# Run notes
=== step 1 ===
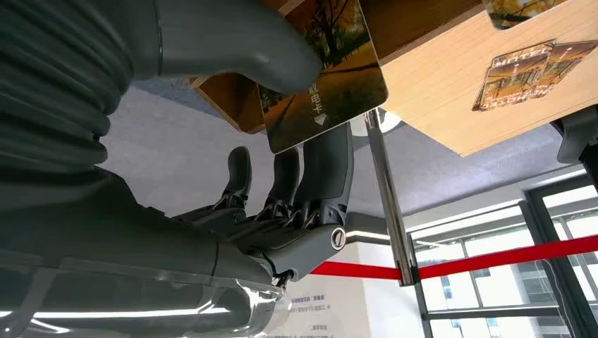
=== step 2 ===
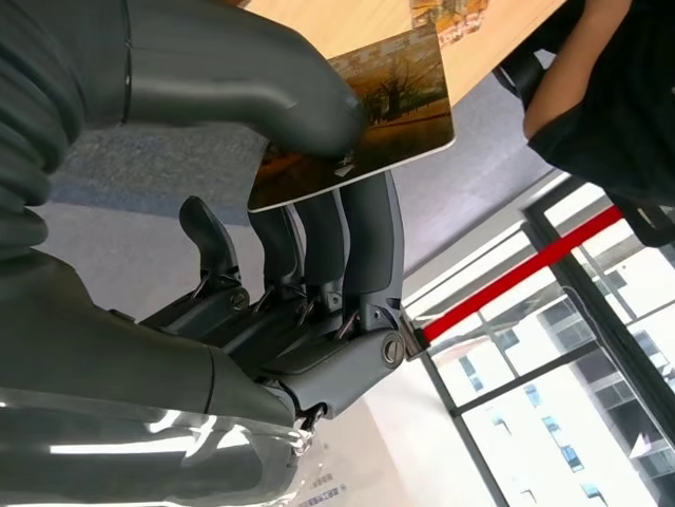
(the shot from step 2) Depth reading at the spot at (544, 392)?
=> 238.7 cm
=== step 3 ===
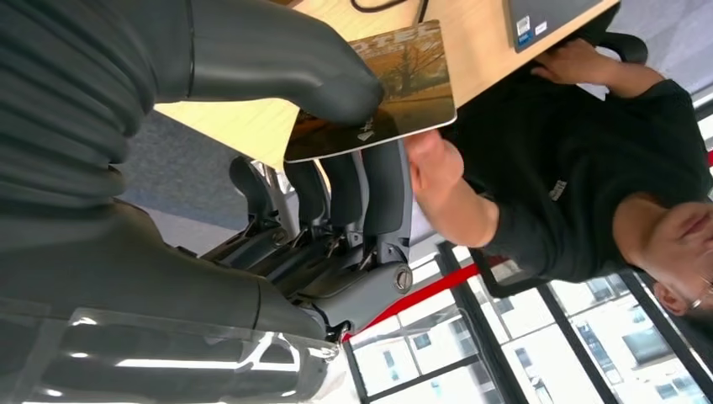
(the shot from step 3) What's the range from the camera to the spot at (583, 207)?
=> 52.4 cm
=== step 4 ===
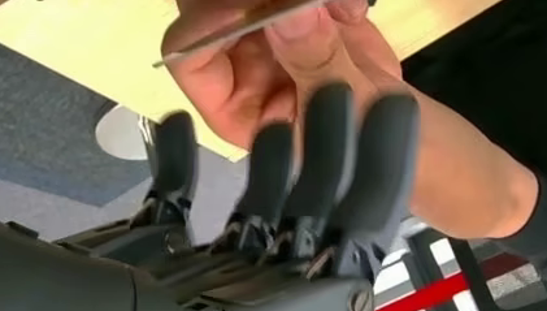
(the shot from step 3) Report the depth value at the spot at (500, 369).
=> 207.3 cm
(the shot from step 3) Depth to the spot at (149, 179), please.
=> 118.6 cm
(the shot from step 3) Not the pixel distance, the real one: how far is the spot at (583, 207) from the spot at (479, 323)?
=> 186.3 cm
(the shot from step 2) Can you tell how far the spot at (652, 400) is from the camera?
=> 196.9 cm
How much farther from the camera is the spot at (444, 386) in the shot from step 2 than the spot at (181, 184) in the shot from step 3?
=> 145.6 cm
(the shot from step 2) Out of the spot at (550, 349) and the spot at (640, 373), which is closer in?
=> the spot at (640, 373)
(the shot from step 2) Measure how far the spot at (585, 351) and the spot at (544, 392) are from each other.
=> 31.0 cm
